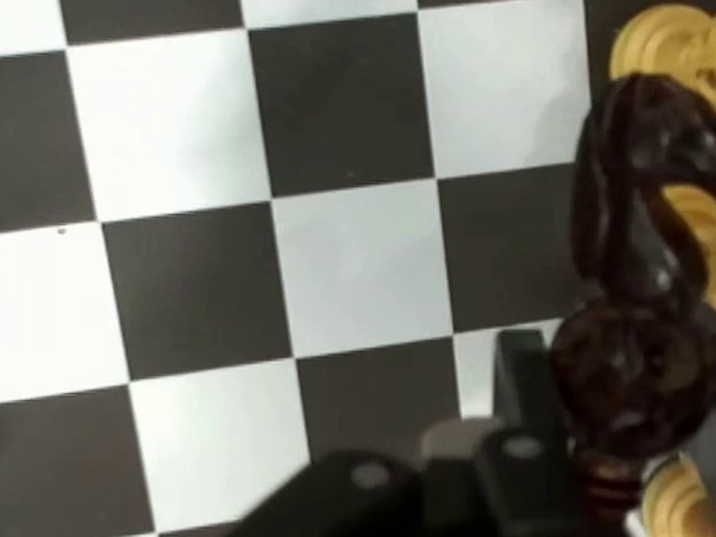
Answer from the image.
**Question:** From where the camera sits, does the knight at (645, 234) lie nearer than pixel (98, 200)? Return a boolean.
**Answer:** True

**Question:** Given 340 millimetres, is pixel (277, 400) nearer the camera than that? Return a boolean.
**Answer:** True

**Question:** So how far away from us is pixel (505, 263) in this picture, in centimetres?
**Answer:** Approx. 25.2 centimetres

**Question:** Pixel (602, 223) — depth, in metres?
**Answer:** Approx. 0.162 metres

